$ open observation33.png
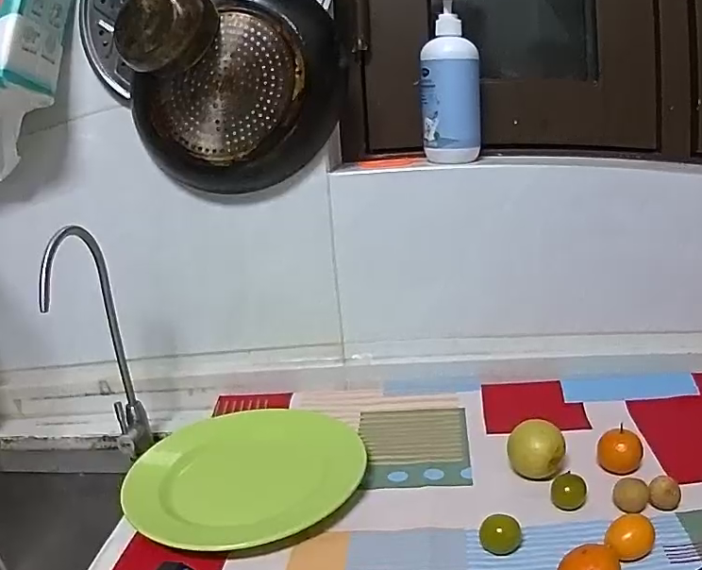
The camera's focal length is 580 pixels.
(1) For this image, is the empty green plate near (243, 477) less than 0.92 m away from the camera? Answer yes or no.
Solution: yes
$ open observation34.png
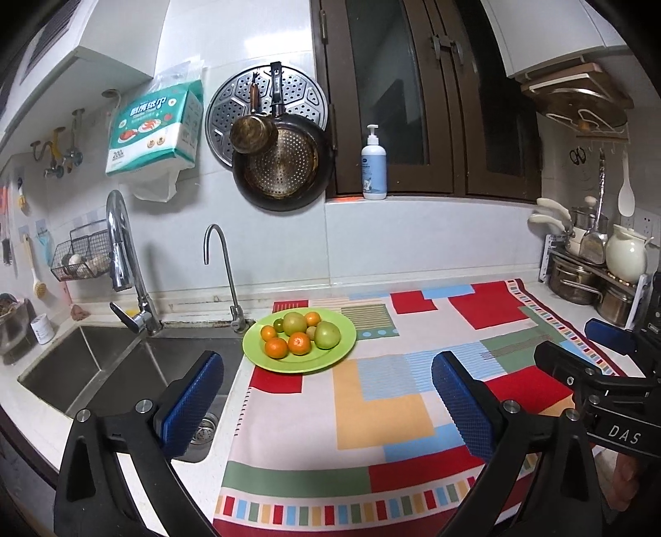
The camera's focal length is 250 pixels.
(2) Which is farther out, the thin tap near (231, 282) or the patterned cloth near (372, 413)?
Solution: the thin tap
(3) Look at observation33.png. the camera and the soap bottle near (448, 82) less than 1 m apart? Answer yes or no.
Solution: yes
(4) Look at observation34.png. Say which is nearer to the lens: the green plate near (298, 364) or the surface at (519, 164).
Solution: the green plate near (298, 364)
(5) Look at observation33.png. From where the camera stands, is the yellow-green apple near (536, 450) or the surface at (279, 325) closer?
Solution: the yellow-green apple near (536, 450)
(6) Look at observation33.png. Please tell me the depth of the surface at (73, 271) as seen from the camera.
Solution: roughly 0.659 m
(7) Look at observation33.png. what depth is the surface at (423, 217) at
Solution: roughly 0.594 m
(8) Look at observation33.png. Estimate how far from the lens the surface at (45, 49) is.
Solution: roughly 0.537 m
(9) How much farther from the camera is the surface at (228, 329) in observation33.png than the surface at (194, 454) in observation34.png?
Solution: 0.408 m
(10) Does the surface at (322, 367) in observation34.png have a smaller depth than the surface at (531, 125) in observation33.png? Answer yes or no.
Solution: yes
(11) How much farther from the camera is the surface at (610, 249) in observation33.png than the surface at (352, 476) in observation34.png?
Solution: 0.352 m
